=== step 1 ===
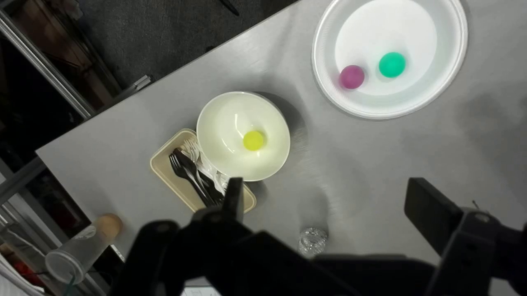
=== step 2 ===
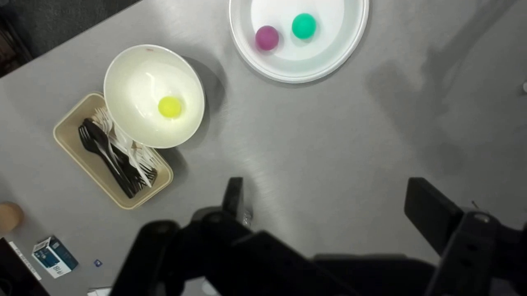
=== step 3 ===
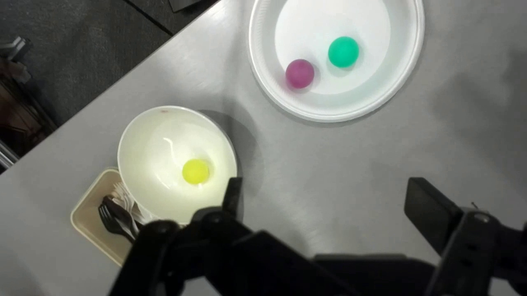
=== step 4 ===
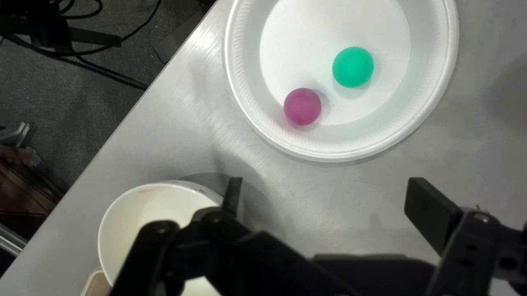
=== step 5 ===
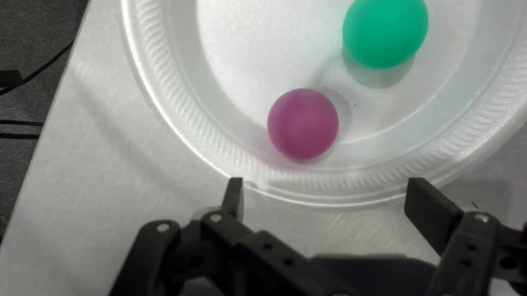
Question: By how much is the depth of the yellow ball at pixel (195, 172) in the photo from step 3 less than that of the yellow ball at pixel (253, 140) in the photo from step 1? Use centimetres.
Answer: 12.0 centimetres

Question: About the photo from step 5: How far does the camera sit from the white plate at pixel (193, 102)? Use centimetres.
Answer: 18.2 centimetres

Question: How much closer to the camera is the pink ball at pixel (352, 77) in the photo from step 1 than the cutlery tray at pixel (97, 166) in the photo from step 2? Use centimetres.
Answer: 12.9 centimetres

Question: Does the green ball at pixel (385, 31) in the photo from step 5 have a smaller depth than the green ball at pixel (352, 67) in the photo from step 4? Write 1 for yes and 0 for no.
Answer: 1

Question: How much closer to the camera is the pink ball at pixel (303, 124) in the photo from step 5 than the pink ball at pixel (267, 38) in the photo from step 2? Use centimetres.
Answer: 33.4 centimetres

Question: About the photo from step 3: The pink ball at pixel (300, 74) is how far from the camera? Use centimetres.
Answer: 40.7 centimetres

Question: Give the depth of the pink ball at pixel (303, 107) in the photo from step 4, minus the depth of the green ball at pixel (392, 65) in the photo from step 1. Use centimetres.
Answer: -16.2 centimetres

